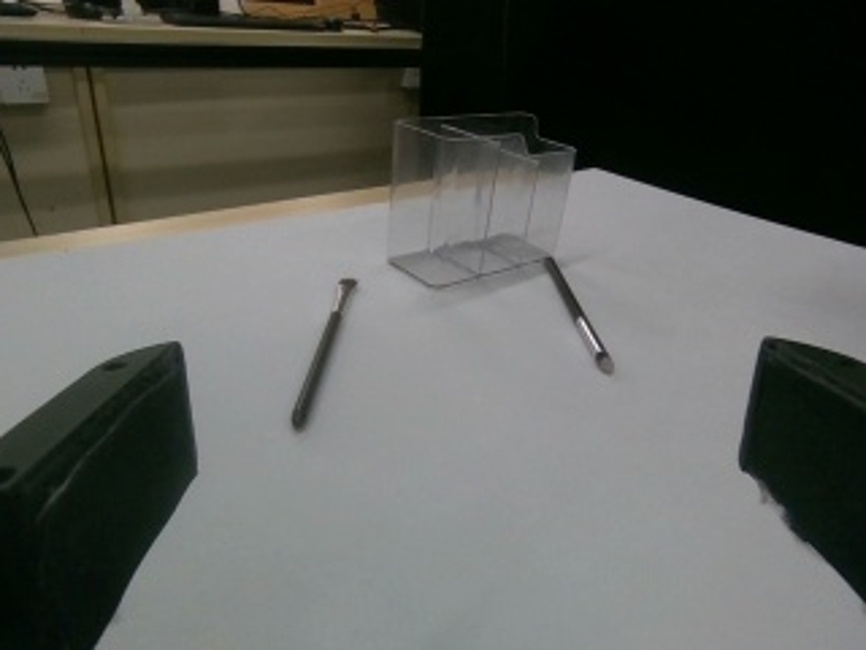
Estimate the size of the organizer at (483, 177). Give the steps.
Real size ≈ 12.9 cm
Edge pixels: (391, 200), (564, 200)
Size in the image = 564 − 391 = 173 px
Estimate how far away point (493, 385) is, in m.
0.303
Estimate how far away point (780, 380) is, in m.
0.083
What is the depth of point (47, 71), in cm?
122.8
